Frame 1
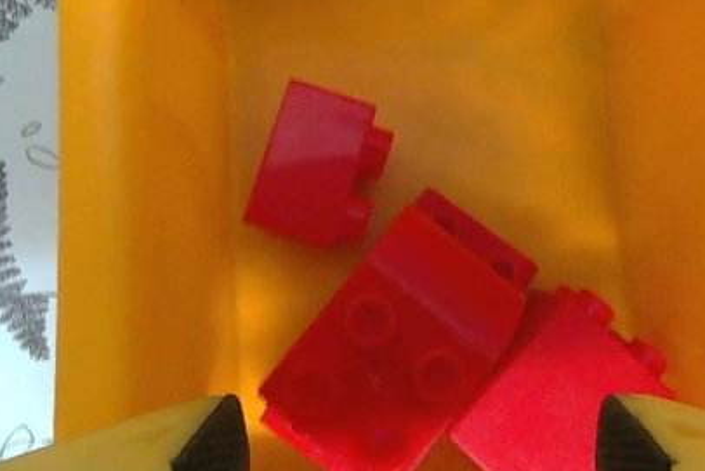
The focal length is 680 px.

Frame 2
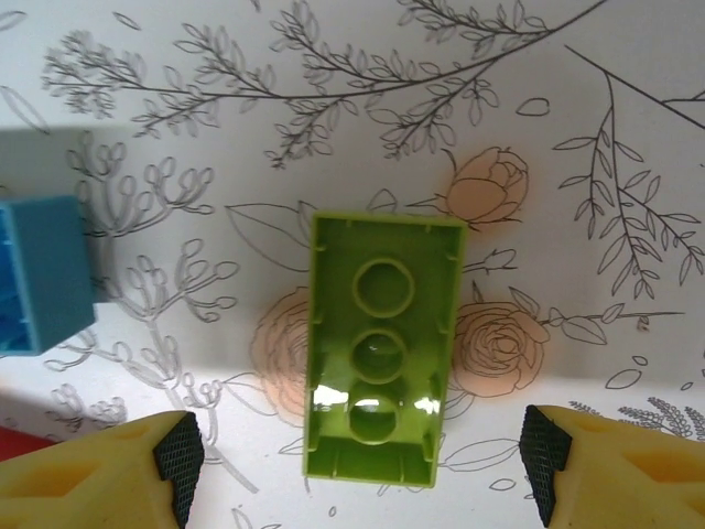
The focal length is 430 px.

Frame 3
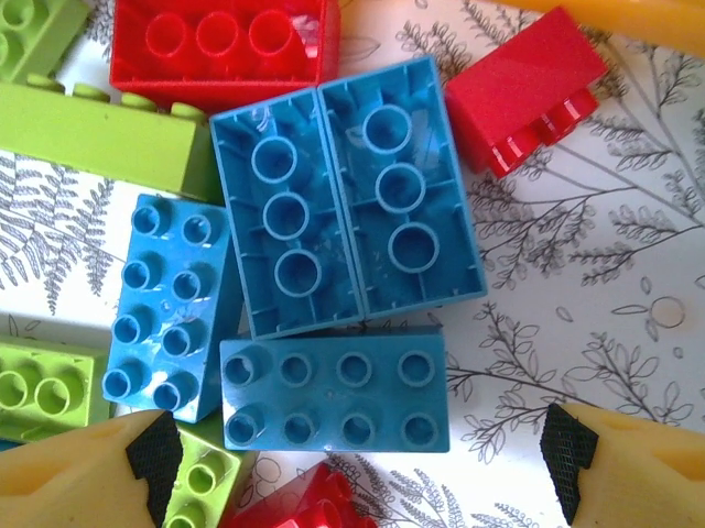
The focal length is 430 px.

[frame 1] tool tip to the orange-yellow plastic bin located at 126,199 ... 2 in.
